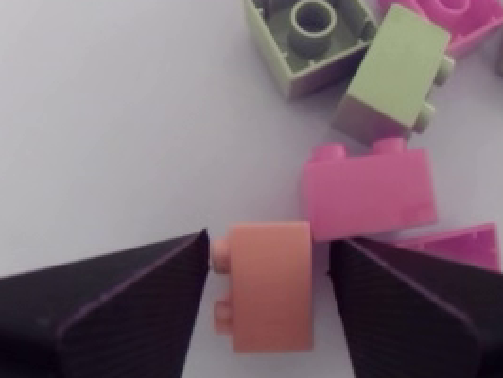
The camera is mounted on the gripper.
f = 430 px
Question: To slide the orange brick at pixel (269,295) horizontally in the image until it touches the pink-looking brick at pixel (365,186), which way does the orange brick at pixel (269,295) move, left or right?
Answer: Right

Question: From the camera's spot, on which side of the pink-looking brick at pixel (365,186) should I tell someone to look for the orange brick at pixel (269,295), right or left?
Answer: Left

